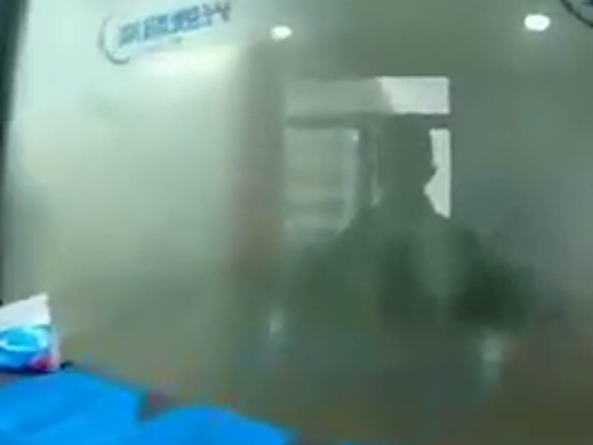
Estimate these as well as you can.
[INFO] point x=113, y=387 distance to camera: 45.5 centimeters
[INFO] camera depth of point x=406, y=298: 49.9 centimeters
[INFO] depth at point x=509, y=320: 45.4 centimeters
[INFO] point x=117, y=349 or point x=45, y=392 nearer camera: point x=45, y=392
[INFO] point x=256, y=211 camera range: 57.2 centimeters
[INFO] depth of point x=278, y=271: 55.8 centimeters
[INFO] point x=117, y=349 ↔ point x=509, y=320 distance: 53.5 centimeters
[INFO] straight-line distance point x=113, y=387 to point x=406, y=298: 33.0 centimeters
